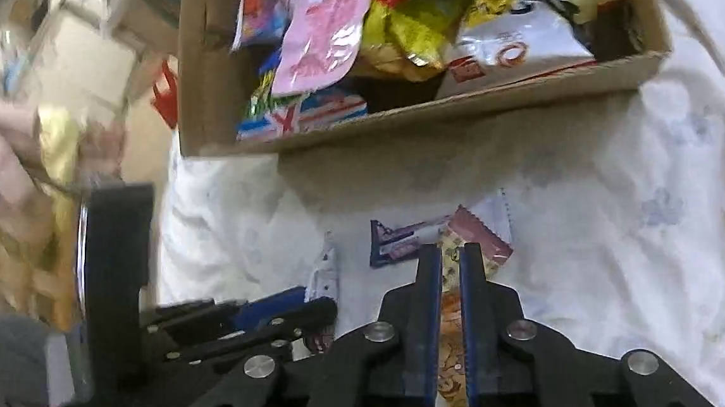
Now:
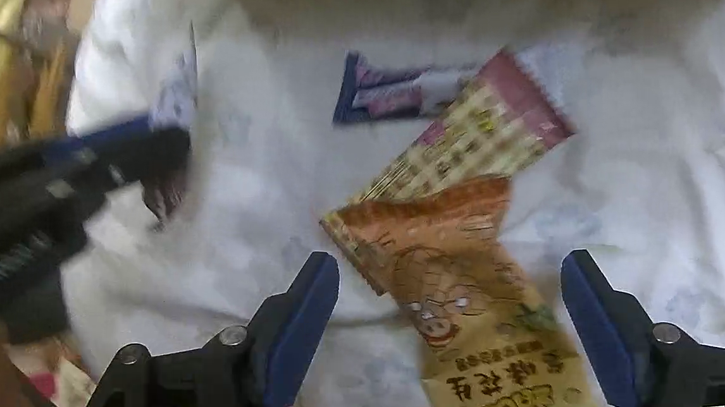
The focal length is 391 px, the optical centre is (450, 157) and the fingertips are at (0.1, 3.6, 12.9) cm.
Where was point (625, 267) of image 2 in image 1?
[573, 331]
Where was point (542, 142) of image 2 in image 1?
[495, 260]
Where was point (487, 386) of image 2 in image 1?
out of view
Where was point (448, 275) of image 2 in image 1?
[445, 349]
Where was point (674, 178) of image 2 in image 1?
[599, 263]
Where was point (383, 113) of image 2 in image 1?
[399, 256]
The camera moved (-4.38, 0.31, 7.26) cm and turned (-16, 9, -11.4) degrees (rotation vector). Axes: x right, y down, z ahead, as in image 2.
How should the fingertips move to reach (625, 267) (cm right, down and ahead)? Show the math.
Same point in image 1: (573, 331)
Lens distortion: large, but it mostly cancels out here
With the camera's turn undone = (573, 331) rotated by (16, -9, 11.4) degrees = (479, 222)
Parallax in x = 479 - 625 = -146 px
Pixels from centre = 479 - 450 = 29 px
Depth = (focal length · move right - pixels from centre · move ahead) / parallax = (391 · (-4.38) - 29 · 7.26) / (-146) = (-1712.58 - 210.54) / (-146) = -1923.12 / (-146) = 13.2 cm
Right of the camera ≈ 6.6 cm
Down from the camera ≈ 4.2 cm
From the fingertips = (right, down, depth) - fingertips = (6.6, 4.2, 13.2) - (0.1, 3.6, 12.9) = (6.5, 0.6, 0.3) cm
If I closed now, would that point be between the fingertips? no
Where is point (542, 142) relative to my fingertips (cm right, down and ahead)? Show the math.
Same point in image 1: (495, 260)
Lens distortion: small
With the camera's turn undone = (495, 260) rotated by (16, -9, 11.4) degrees = (423, 149)
Parallax in x = 423 - 542 = -119 px
Pixels from centre = 423 - 450 = -27 px
Depth = (focal length · move right - pixels from centre · move ahead) / parallax = (391 · (-4.38) - (-27) · 7.26) / (-119) = (-1712.58 - (-196.02)) / (-119) = -1516.56 / (-119) = 12.7 cm
Right of the camera = (x - centre x) · depth / focal length = (542 - 450) · 12.7 / 391 = 3.0 cm
Down from the camera = (y - centre y) · depth / focal length = (142 - 157) · 12.7 / 391 = -0.5 cm
From the fingertips = (right, down, depth) - fingertips = (3.0, -0.5, 12.7) - (0.1, 3.6, 12.9) = (2.9, -4.1, -0.2) cm
If I closed now, would that point be between the fingertips? no
